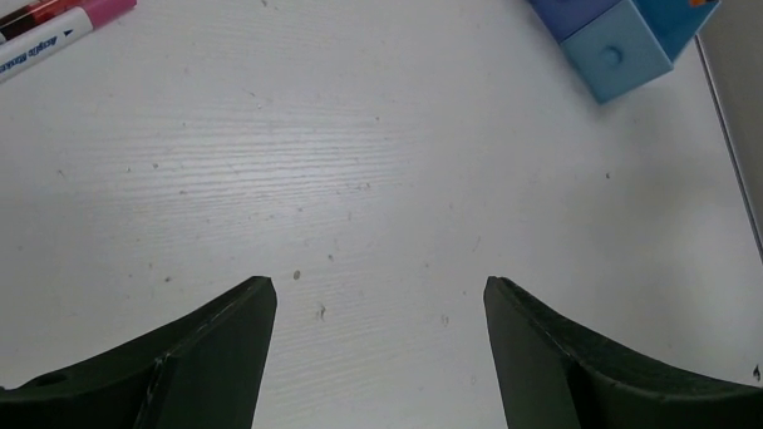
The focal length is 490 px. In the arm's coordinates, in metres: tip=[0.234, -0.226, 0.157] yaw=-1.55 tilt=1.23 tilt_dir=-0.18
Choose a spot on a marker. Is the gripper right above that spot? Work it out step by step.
Marker: at (33, 47)
Where the gripper would land: (256, 329)
Offset right in the picture ≈ -0.123 m
Offset up in the picture ≈ 0.133 m
Picture right, in the arm's axes = (cos(yaw), sin(yaw)) = (cos(-1.55), sin(-1.55)) = (0.021, -1.000)
Picture up, in the arm's axes = (-sin(yaw), cos(yaw)) = (1.000, 0.021)
Move = offset right * picture right + offset up * picture up = -0.123 * (0.021, -1.000) + 0.133 * (1.000, 0.021) = (0.130, 0.126) m
New position = tip + move = (0.234, -0.226) + (0.130, 0.126) = (0.364, -0.100) m
Length of the move = sqrt(0.130^2 + 0.126^2) = 0.181 m
Lined up (within 0.02 m)? 0.181 >= 0.02, so no
